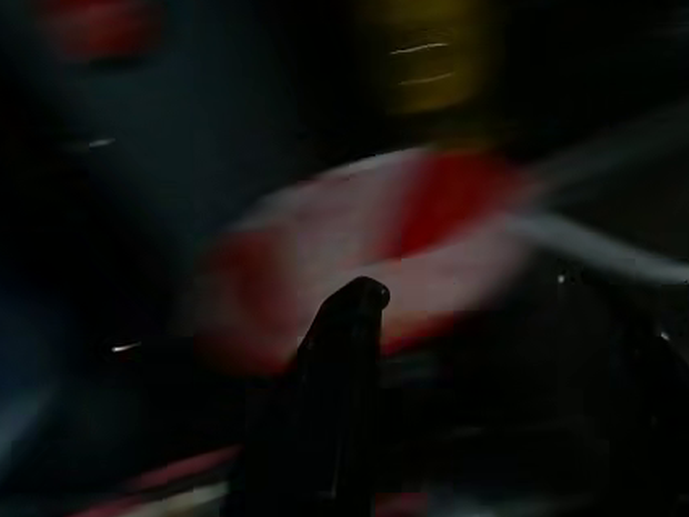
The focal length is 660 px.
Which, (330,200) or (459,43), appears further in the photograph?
(459,43)

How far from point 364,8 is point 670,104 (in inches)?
8.31

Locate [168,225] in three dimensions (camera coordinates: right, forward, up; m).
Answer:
(-0.091, 0.354, 0.018)

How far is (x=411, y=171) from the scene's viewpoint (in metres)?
0.29

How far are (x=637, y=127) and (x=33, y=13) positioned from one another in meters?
0.35

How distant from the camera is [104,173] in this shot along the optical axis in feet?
1.11

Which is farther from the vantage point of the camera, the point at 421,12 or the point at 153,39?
the point at 421,12

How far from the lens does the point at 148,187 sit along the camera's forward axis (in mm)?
339

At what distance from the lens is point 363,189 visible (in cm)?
30.1

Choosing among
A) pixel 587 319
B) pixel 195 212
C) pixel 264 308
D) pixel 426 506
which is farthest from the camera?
pixel 195 212

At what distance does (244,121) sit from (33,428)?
0.583 feet

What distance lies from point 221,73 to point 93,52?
56 mm

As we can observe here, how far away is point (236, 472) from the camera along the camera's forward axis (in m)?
0.07

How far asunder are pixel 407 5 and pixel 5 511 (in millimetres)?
321

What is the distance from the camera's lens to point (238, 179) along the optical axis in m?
0.34

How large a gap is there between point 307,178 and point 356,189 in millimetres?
73

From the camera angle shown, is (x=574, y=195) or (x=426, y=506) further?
(x=574, y=195)

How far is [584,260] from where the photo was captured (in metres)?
0.41

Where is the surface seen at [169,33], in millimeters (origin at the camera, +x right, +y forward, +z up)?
(-78, 297, 101)

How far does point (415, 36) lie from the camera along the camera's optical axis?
397 mm

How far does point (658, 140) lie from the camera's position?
16.07 inches

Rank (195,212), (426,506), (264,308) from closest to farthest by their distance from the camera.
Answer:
1. (426,506)
2. (264,308)
3. (195,212)

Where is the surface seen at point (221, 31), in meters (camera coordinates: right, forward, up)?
(-0.057, 0.309, 0.107)
